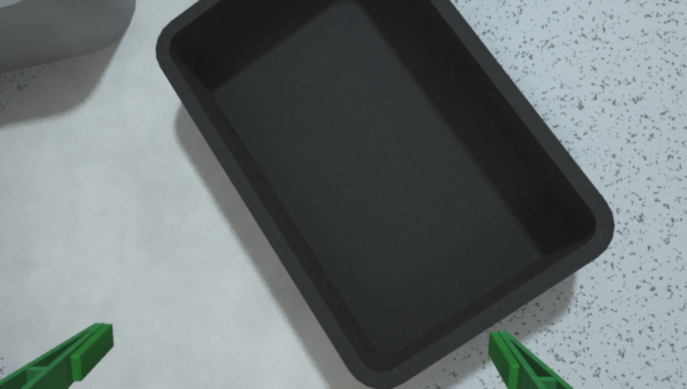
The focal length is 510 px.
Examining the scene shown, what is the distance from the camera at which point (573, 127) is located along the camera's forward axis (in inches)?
11.09

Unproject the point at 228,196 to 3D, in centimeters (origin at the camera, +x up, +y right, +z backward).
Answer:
(-0.1, -6.9, -30.9)

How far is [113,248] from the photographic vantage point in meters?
0.317

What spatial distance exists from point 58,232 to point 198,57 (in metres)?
0.143

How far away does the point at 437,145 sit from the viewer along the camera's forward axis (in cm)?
28.9

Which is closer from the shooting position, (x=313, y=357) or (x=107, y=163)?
(x=313, y=357)

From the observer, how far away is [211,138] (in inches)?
10.38

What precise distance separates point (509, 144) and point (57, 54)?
28.5cm

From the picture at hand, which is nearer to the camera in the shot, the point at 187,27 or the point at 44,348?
the point at 187,27

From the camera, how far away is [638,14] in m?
0.283

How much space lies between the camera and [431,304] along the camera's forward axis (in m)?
0.280

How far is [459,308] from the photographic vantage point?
0.911 feet

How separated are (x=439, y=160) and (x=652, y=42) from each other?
0.131m

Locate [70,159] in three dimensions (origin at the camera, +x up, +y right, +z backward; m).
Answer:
(0.023, -0.174, -0.329)

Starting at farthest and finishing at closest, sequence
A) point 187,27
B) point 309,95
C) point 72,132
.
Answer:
point 72,132 > point 309,95 > point 187,27

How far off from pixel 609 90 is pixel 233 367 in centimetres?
26.1

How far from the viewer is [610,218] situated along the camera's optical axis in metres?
0.229
